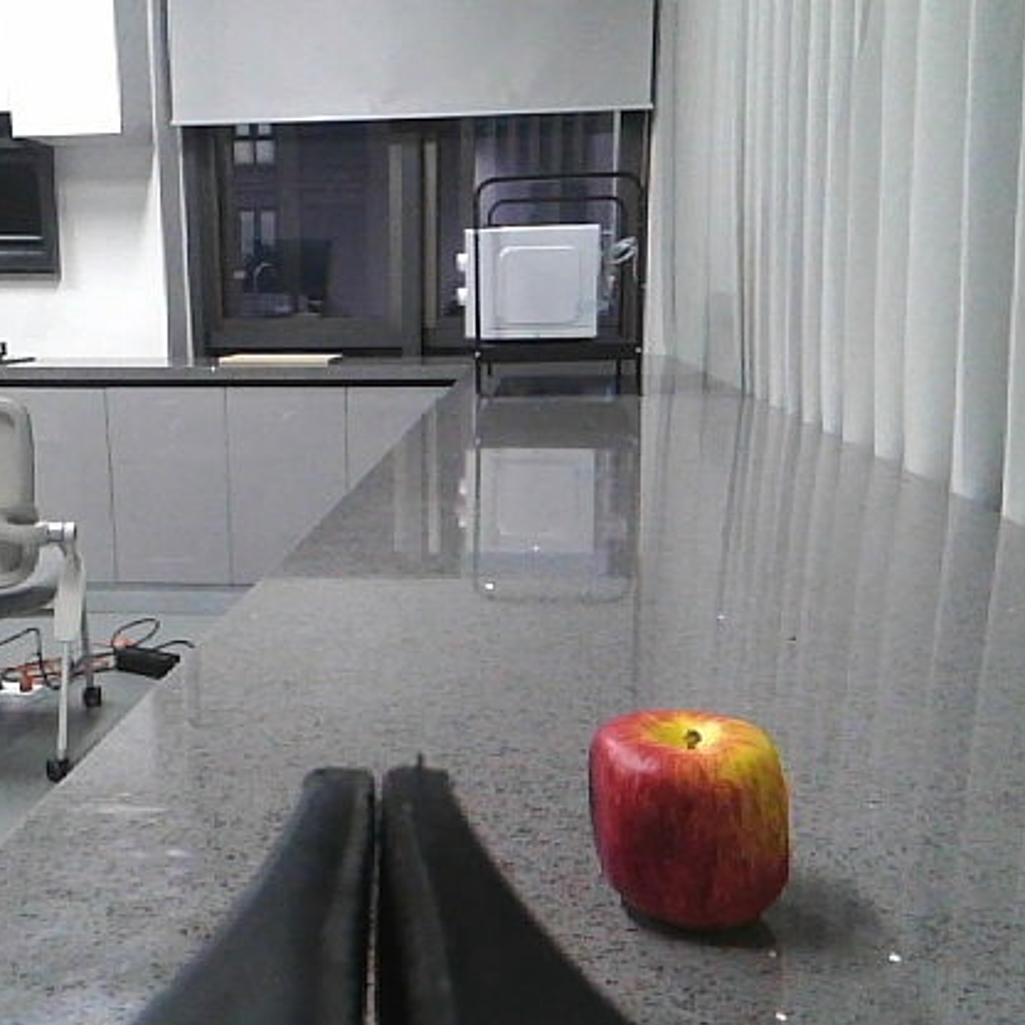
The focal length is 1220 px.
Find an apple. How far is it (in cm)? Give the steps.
Position in the image: (686, 782)
Edges: (688, 710), (688, 927)
Size in pixels = 927 − 710 = 217 px
True size ≈ 7.5 cm
Distance from the camera = focal length × true size ÷ size in pixels = 1220 × 7.5 ÷ 217 = 42.2 cm
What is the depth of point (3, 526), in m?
2.676
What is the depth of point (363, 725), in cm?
62.6
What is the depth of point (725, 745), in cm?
40.7
